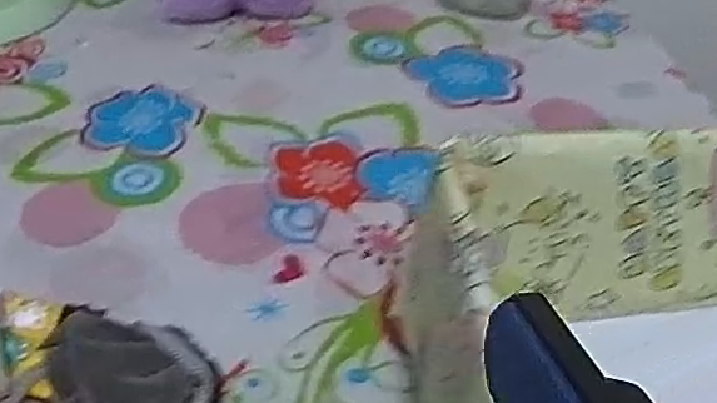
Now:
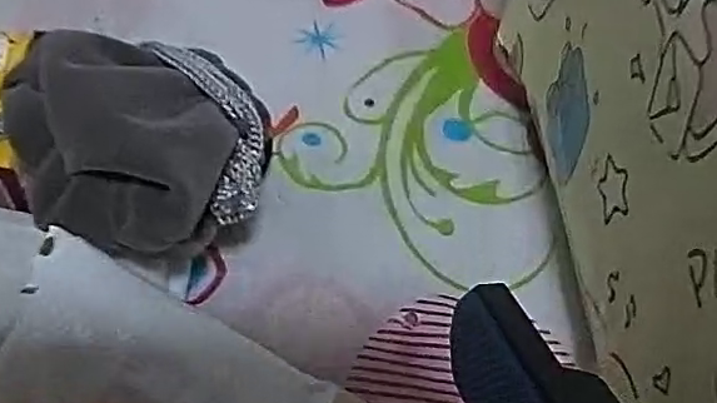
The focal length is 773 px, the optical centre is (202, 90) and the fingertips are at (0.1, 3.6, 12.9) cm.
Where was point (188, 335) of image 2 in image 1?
out of view
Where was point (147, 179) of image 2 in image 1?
out of view
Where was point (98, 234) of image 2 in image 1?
out of view
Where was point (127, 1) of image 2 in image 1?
[129, 274]
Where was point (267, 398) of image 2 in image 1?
out of view
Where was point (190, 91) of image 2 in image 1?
[163, 359]
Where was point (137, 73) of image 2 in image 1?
[128, 347]
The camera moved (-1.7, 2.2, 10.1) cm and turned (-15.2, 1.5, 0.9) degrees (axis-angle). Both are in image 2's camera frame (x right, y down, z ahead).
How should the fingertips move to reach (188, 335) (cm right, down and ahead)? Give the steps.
In image 1: out of view, so can't triangulate
Estimated depth ≈ 13.7 cm
Right of the camera ≈ -0.3 cm
Down from the camera ≈ 4.5 cm
Offset = (right, down, depth) − fingertips = (-0.3, 4.5, 13.7) − (0.1, 3.6, 12.9) = (-0.4, 0.9, 0.8) cm
If I closed now, would that point be between the fingertips? maybe
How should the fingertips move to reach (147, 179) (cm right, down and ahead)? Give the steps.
In image 1: out of view, so can't triangulate
Estimated depth ≈ 14.7 cm
Right of the camera = (x − centre x) × depth / focal length = (147 − 202) × 14.7 / 773 = -1.0 cm
Down from the camera = (y − centre y) × depth / focal length = (179 − 90) × 14.7 / 773 = 1.7 cm
Offset = (right, down, depth) − fingertips = (-1.0, 1.7, 14.7) − (0.1, 3.6, 12.9) = (-1.1, -1.9, 1.8) cm
If I closed now, would that point be between the fingertips? no
